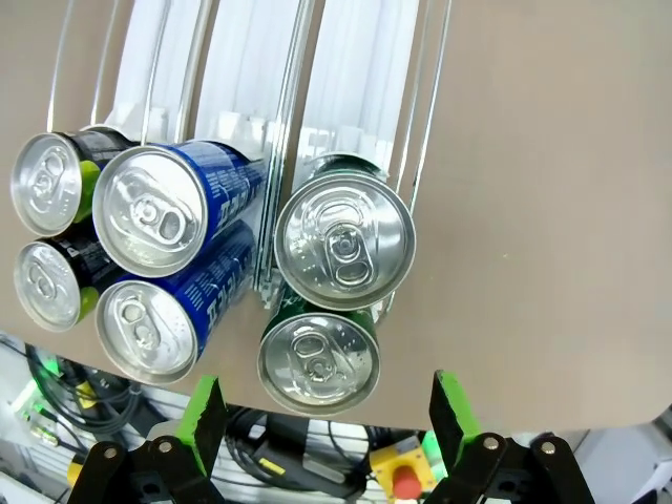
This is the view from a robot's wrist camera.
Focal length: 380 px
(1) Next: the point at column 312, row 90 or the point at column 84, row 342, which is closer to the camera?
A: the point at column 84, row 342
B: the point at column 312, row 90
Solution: B: the point at column 312, row 90
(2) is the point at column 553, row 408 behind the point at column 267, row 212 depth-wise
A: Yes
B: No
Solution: A: Yes
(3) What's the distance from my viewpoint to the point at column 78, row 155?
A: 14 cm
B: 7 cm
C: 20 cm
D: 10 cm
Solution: A: 14 cm
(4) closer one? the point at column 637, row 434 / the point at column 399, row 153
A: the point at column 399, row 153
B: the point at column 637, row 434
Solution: A: the point at column 399, row 153
